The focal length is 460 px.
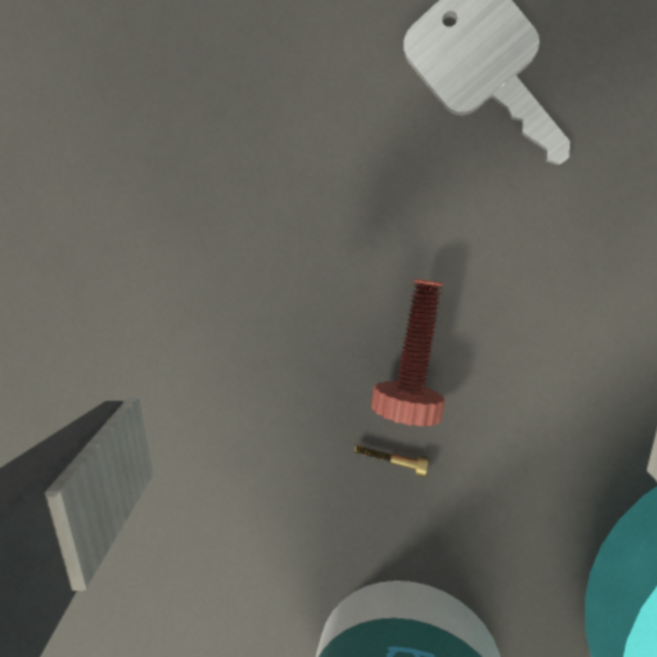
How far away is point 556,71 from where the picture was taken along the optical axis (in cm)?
11.4

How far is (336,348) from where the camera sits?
0.136m

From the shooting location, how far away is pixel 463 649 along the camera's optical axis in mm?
122

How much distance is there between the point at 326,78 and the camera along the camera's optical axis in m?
0.126

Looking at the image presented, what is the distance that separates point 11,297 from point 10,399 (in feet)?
0.118

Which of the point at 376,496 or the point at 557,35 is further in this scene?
the point at 376,496

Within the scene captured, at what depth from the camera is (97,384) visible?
154 millimetres

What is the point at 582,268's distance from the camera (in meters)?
0.119

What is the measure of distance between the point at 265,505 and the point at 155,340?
0.207 feet

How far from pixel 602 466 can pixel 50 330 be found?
6.88 inches

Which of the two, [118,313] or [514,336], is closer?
[514,336]

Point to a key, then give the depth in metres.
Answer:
(483,58), 0.114 metres

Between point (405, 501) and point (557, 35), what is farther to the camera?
point (405, 501)

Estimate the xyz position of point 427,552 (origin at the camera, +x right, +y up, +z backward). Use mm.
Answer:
(30, -67, -139)

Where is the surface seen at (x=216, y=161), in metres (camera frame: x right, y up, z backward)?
(-0.033, 0.050, -0.136)

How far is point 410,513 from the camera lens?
13.8 centimetres

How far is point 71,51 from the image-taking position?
0.460 ft

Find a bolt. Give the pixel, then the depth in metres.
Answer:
[413,369], 0.119 metres

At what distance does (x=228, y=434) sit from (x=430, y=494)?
65mm
